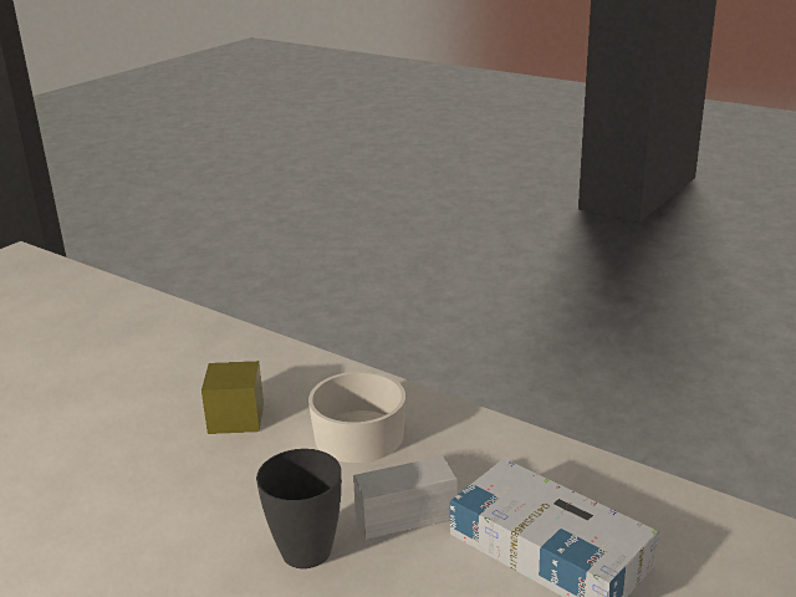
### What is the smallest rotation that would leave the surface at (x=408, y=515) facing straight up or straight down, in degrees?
90°.

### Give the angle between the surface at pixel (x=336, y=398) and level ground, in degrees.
86°.

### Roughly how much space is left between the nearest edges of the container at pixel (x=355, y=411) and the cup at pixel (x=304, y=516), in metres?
0.08 m.

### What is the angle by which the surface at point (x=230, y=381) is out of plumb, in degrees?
90°.

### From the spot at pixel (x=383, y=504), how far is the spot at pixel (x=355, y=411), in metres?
0.17 m.

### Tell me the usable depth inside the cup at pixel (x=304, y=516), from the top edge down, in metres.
0.07 m.

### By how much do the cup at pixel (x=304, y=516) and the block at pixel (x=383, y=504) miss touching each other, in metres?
0.02 m.

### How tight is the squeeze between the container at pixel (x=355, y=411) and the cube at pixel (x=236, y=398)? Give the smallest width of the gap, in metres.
0.05 m.

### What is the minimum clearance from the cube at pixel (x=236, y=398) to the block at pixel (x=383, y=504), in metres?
0.14 m.

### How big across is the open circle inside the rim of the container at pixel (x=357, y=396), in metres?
0.07 m.

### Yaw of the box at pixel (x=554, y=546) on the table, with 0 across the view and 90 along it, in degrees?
42°.

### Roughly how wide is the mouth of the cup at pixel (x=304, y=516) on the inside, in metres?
0.06 m.

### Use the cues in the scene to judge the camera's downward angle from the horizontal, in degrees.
27°.

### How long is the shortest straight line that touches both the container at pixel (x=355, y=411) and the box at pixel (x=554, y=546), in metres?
0.10 m.

